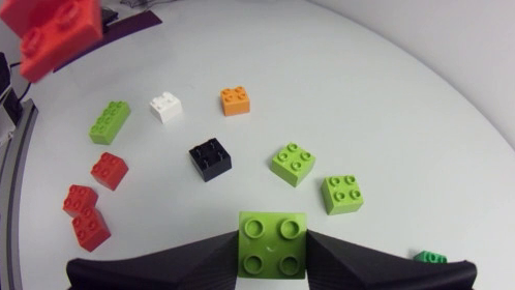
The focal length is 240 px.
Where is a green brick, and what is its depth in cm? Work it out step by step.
Position in the image: (271, 245)
Opposite edges: (270, 279), (273, 212)
Span in pixels = sqrt((273 - 270)^2 + (279 - 212)^2) = 67 px
Real span ≈ 3.3 cm
Distance from the camera = focal length * real span / span in pixels = 240 * 3.3 / 67 = 11.8 cm
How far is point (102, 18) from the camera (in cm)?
55.6
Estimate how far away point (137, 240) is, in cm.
18.2
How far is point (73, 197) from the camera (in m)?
0.176
